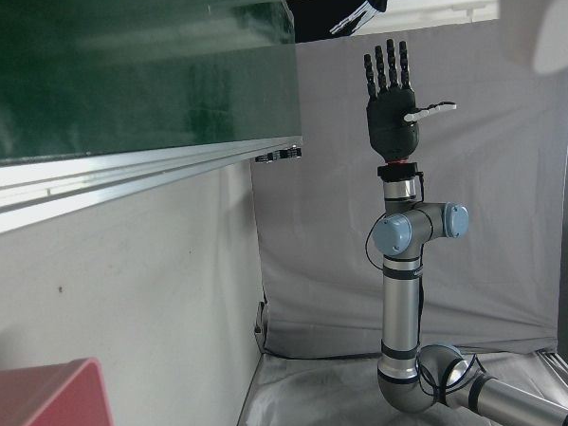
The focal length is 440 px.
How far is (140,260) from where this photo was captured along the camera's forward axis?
626 millimetres

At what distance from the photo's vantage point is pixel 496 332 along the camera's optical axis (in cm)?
137.6

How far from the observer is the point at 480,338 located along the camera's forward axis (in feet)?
4.54

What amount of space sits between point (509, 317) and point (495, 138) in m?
0.56

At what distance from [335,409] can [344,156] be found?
28.29 inches

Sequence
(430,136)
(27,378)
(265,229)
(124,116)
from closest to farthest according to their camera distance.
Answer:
1. (124,116)
2. (27,378)
3. (430,136)
4. (265,229)

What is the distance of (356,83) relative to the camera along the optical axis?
1289mm

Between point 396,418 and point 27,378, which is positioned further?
point 396,418

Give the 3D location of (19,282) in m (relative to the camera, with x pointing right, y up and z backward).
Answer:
(-0.239, -0.063, -0.395)

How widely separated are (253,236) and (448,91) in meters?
0.72

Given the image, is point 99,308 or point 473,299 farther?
point 473,299

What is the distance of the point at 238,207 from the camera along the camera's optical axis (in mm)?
1199

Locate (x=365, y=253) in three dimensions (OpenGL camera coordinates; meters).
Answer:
(0.258, -0.129, -1.383)

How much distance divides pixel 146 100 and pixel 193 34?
0.342 feet

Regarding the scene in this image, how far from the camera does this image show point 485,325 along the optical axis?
1.38 metres

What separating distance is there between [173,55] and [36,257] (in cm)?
27.3

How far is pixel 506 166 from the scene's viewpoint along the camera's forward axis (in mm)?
1276

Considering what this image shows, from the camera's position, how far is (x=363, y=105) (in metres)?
1.30

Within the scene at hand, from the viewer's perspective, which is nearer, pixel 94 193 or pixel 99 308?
pixel 94 193

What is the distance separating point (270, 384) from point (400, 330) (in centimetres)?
47.3

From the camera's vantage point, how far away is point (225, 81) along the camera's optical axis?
0.37 meters

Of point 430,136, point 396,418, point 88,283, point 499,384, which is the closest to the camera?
point 88,283

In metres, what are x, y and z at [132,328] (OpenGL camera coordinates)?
(-0.204, -0.156, -0.589)
